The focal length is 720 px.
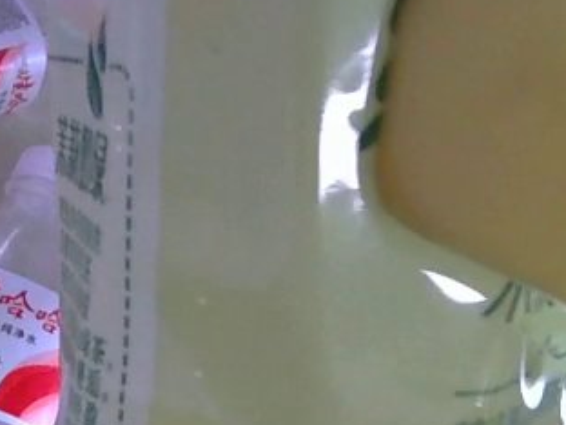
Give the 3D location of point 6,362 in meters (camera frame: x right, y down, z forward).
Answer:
(-0.089, 0.048, 0.227)

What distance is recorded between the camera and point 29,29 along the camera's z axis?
297mm

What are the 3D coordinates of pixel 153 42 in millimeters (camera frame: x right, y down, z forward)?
(-9, -12, 49)

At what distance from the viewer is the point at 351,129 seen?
0.161 feet

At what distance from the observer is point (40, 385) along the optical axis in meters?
0.232

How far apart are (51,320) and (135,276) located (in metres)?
0.206

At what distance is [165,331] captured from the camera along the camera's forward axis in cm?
5.3

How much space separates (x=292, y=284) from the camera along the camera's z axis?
0.050 m

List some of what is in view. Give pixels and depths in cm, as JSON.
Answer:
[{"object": "pale green-yellow label", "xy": [282, 253], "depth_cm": 5.0}]

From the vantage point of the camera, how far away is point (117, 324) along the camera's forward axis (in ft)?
0.177

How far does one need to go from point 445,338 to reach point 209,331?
18mm

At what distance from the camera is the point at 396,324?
0.052 metres

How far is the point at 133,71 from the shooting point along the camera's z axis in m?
0.050
